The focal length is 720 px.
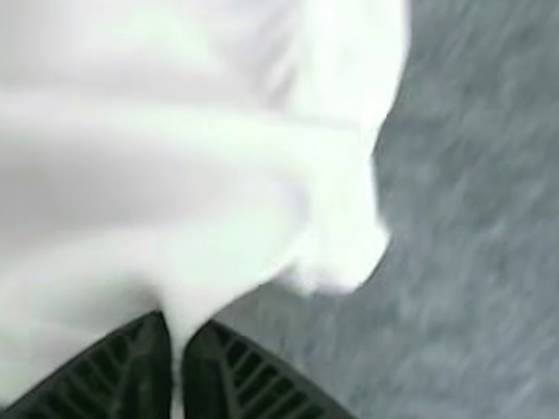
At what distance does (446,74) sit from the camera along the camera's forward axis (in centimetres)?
18.2

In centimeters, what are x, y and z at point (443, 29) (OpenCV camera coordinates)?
(4.1, -4.5, 18.4)

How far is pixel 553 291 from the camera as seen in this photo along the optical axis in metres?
0.17

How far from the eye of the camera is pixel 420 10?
185 millimetres

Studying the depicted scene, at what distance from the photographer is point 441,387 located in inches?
6.79

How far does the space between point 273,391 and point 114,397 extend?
2.3cm

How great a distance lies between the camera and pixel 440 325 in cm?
17.4

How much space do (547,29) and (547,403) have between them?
90 mm

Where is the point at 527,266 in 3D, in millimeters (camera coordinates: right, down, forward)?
(59, 13, 176)

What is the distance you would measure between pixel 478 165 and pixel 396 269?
0.03 metres

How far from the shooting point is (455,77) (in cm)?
18.2

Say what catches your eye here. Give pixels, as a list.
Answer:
- white shirt [66,111]

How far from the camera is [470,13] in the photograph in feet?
0.60

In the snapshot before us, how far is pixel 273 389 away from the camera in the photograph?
108mm

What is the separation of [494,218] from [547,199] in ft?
0.04
